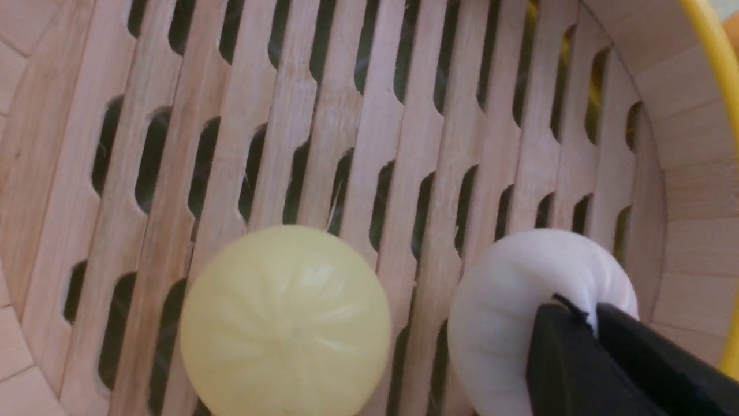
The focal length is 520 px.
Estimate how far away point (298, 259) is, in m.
0.131
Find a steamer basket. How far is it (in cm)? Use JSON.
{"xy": [427, 126], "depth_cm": 17.1}
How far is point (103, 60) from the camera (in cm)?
15.7
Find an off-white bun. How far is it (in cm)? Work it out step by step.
Pixel: (542, 263)
Edges: (457, 377), (601, 248)
Size in the image = √((601 − 457)² + (377 − 248)²) = 193 px
True size ≈ 4.8 cm
Distance = focal length × true size ÷ size in the image = 520 × 4.8 ÷ 193 = 12.9 cm
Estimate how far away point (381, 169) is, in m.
0.168
